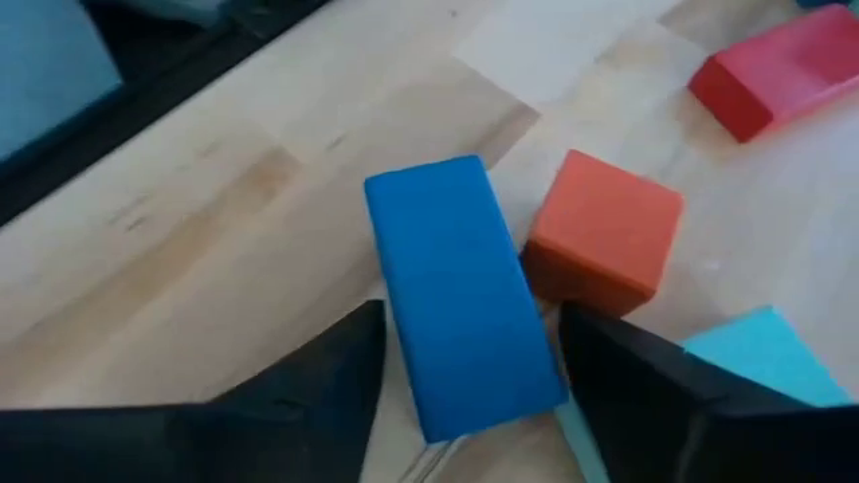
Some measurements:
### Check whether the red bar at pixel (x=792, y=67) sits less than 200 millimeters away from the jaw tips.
Yes

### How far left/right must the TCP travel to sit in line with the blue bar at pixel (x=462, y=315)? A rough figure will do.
6 millimeters left

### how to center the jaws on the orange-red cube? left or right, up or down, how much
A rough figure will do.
26 millimeters right, 22 millimeters up

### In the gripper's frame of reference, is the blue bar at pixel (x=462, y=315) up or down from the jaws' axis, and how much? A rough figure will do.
12 millimeters up

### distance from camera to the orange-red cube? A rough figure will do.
96 millimeters

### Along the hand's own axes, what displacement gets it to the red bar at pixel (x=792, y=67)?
102 millimeters right, 59 millimeters up, 54 millimeters forward

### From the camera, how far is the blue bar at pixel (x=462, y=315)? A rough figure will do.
87 millimeters

